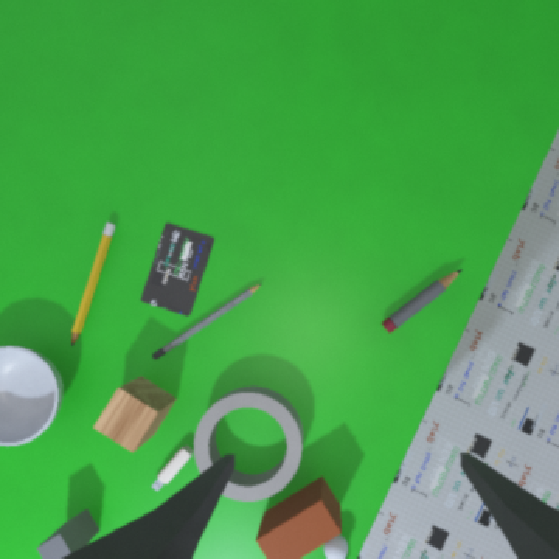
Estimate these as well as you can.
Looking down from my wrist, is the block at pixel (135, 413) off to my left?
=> yes
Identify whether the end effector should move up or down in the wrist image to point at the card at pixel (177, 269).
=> Up, in the image.
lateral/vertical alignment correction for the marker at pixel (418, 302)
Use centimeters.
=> Move 8.0 centimeters right and 4.4 centimeters up to align with the marker at pixel (418, 302).
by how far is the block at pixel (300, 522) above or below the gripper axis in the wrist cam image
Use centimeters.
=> About 15.5 centimeters down.
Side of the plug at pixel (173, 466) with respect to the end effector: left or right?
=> My answer: left.
